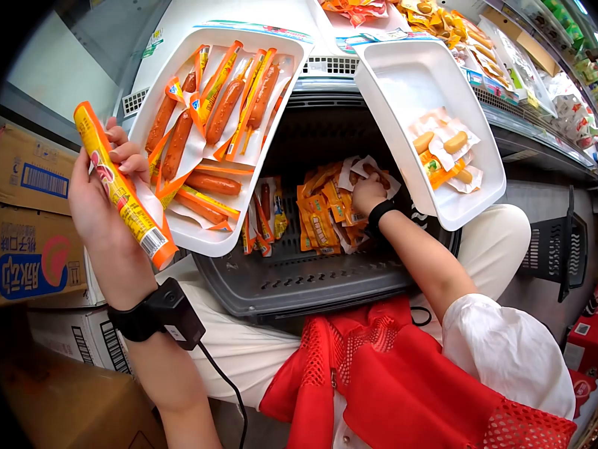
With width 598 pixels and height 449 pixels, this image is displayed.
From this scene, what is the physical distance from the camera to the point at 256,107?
0.290 m

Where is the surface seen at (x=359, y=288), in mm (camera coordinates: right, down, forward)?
(99, 103, 358)

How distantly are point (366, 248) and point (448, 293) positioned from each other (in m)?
0.412

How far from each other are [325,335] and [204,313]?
194 millimetres

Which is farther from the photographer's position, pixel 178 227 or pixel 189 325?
pixel 178 227

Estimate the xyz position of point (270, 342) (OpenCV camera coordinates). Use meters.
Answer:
(-0.050, 0.189, 0.336)

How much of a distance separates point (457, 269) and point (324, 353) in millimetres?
220

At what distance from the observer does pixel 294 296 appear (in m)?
0.357

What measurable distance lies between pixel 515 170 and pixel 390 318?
141.7cm

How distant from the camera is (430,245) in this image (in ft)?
0.979

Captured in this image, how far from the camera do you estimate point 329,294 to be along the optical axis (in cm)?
35.4

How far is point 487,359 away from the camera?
10.9cm

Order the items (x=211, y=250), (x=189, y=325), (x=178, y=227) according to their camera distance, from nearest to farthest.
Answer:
(x=189, y=325) < (x=211, y=250) < (x=178, y=227)

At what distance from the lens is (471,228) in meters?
0.348

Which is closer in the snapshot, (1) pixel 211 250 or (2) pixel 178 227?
(1) pixel 211 250

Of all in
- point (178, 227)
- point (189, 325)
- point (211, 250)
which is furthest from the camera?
point (178, 227)

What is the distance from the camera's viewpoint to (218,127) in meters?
0.294

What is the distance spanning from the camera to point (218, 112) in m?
0.291

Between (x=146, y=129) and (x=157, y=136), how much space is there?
0.030 metres

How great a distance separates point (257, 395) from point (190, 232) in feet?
0.894

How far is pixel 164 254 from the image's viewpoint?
13.2cm

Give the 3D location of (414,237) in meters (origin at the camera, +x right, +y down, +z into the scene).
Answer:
(0.177, 0.019, 0.322)
